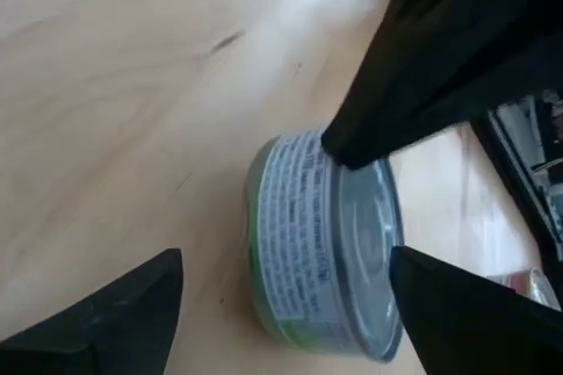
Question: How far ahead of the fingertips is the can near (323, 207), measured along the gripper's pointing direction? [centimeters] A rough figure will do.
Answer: 1 centimeter.

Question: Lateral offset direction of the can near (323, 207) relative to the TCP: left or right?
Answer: Right.

